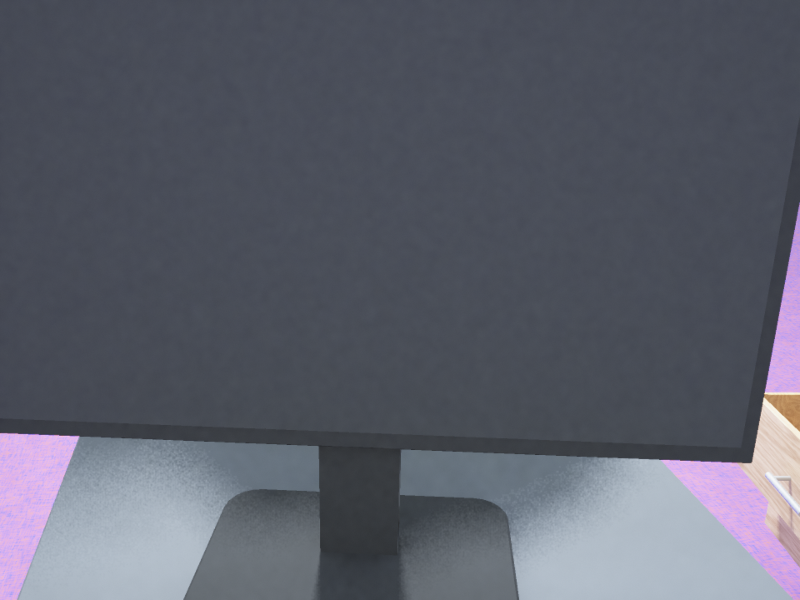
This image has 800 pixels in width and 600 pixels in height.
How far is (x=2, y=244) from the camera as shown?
0.502 metres

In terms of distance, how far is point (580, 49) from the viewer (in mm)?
450

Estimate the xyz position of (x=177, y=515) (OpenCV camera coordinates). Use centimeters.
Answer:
(-17.3, 16.8, 63.3)

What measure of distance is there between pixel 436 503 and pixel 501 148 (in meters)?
0.301

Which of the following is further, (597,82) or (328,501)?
(328,501)

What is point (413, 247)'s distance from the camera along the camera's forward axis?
1.610 ft

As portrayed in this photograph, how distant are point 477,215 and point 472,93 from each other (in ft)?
0.231

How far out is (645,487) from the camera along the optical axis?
2.248 feet

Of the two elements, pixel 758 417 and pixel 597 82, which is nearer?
pixel 597 82

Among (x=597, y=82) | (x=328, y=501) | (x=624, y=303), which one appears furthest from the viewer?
(x=328, y=501)

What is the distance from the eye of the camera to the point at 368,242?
49.1cm

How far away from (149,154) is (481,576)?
35.0 centimetres

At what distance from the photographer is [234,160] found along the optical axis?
1.569 feet

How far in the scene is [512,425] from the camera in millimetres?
526

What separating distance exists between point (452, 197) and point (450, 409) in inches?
5.48

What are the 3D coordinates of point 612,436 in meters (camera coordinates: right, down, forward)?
(0.138, 0.088, 0.526)

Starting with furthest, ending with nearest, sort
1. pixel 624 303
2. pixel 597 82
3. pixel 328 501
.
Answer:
1. pixel 328 501
2. pixel 624 303
3. pixel 597 82

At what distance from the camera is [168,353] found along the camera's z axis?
0.521m

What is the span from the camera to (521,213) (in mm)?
481

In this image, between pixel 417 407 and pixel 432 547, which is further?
pixel 432 547

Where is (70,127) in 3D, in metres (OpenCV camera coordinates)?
(-0.194, -0.101, 0.476)

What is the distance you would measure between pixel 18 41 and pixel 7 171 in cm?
7.7

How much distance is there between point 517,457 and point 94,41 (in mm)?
481
